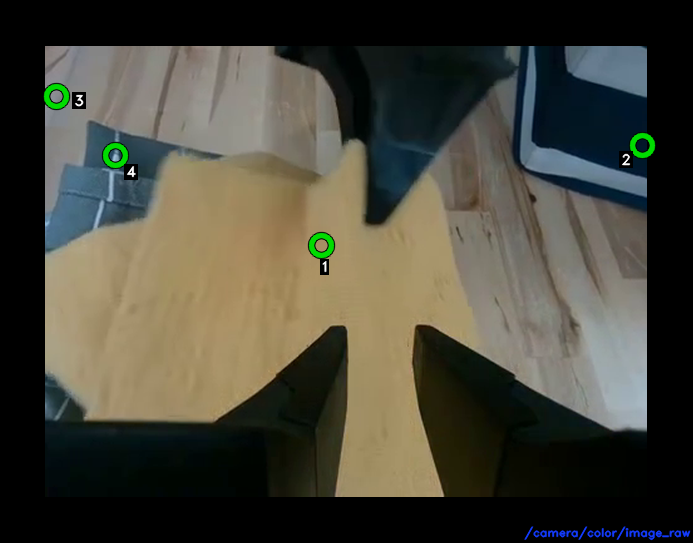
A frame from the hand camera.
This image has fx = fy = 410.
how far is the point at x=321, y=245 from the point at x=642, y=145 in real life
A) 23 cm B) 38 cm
A
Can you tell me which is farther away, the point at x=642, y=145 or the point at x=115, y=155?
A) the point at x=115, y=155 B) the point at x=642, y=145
B
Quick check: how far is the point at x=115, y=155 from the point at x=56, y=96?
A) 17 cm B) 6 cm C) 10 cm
A
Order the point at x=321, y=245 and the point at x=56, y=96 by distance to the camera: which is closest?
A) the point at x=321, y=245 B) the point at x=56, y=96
A
